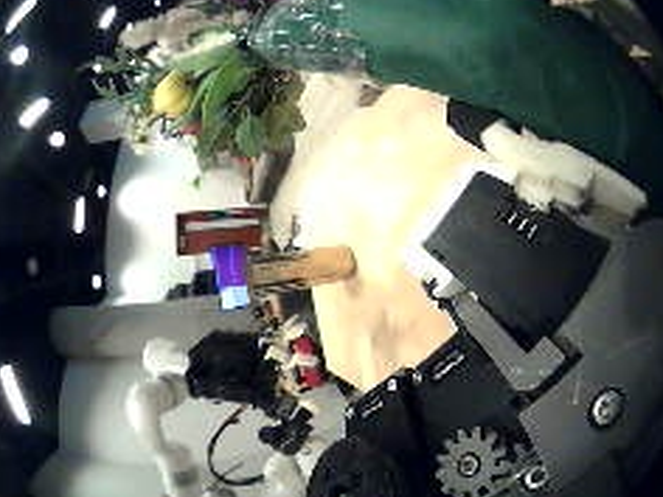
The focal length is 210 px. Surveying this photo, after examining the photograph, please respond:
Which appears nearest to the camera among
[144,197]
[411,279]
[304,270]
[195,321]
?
[411,279]

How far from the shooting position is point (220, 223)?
13.647ft

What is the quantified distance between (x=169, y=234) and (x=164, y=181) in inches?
46.49

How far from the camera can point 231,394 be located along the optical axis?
10.11 inches

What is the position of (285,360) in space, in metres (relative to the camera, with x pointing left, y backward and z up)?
(0.073, -0.312, -0.179)

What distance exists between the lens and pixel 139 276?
3086 mm

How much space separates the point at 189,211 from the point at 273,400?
4.541 m

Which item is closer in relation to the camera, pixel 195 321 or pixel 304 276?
pixel 304 276

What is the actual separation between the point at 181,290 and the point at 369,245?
3459 millimetres

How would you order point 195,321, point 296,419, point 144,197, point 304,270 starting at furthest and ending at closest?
point 144,197
point 195,321
point 304,270
point 296,419

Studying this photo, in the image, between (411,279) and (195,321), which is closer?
(411,279)

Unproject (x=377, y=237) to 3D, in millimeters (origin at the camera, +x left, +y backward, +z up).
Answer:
(-112, -509, 27)

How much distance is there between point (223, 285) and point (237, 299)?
0.722 feet

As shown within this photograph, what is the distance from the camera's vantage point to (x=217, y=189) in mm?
4116

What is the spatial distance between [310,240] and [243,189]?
4176 mm

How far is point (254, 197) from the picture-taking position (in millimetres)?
3747

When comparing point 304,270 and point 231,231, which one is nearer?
point 304,270

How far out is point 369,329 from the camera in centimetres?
57.4

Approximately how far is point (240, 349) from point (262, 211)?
451.4 centimetres

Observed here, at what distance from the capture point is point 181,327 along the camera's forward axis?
2.193m

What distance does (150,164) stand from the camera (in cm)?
346.0

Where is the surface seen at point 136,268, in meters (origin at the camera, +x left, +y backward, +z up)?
(3.649, -3.076, -0.396)

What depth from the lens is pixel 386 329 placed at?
1.666 ft
